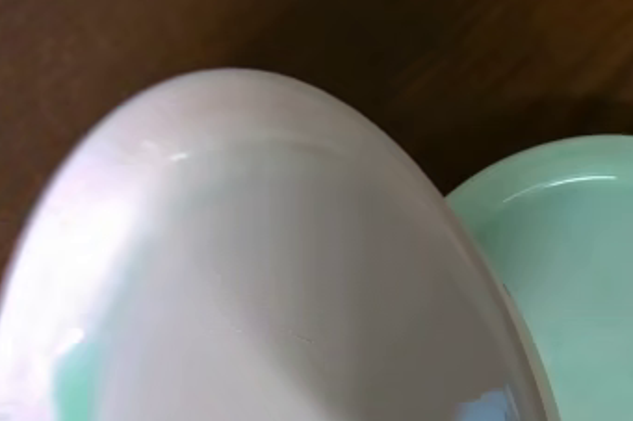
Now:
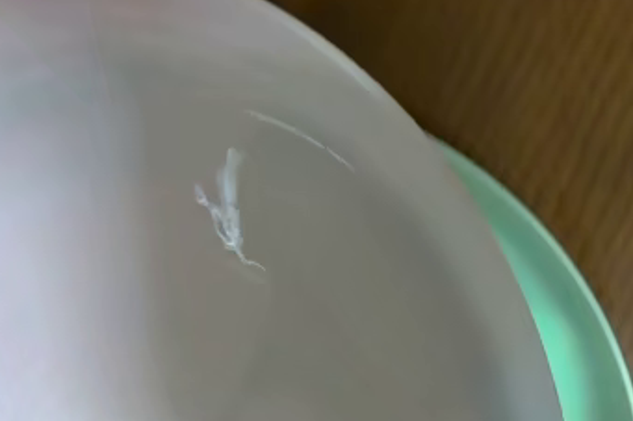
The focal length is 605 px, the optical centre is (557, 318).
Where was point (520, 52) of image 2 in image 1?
out of view
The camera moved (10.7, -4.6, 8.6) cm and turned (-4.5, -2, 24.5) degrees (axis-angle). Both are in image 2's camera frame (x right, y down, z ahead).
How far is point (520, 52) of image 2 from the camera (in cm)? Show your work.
In image 1: out of view, so can't triangulate
Depth ≈ 15.5 cm
